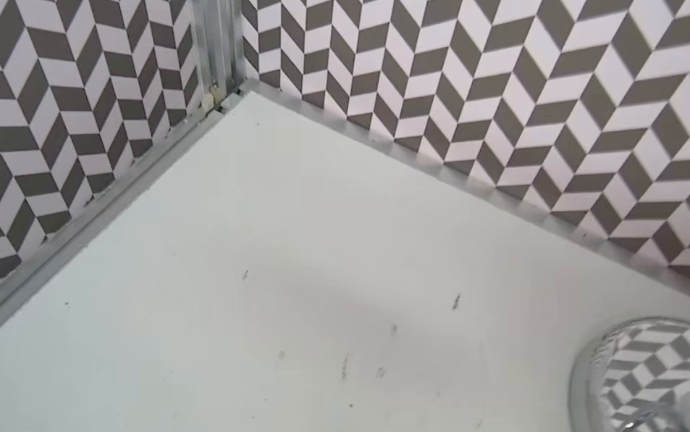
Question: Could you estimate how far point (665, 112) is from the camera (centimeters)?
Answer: 36.8

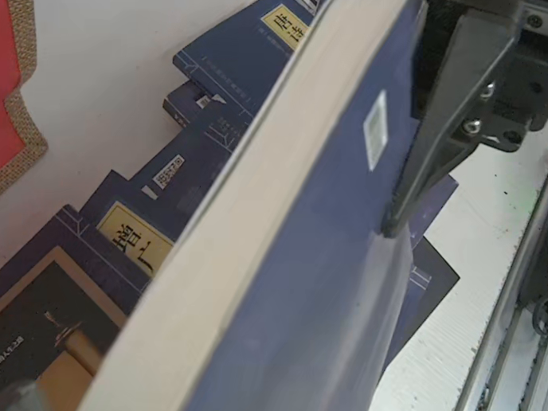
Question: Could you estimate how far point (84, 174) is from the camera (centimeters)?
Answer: 40.5

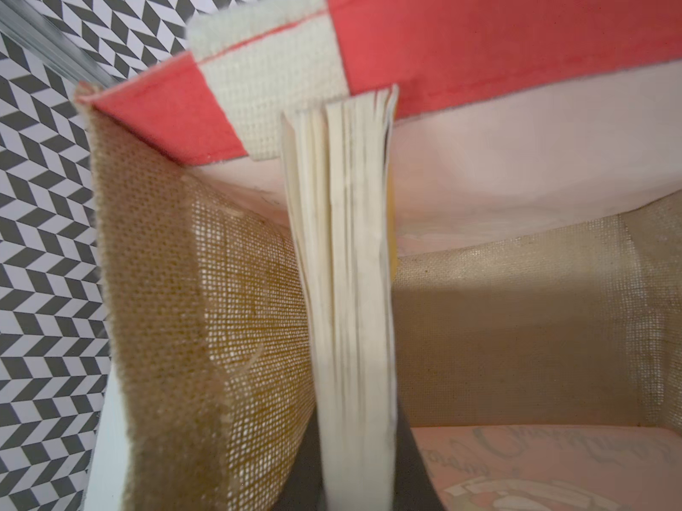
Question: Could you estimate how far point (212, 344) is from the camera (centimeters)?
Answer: 9.0

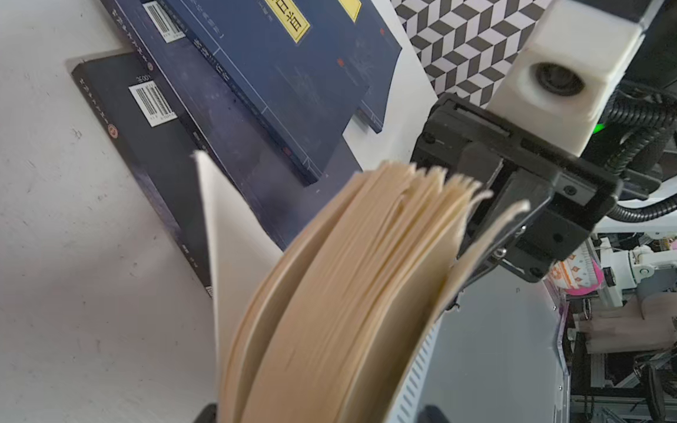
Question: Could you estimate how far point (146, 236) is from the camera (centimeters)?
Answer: 25.9

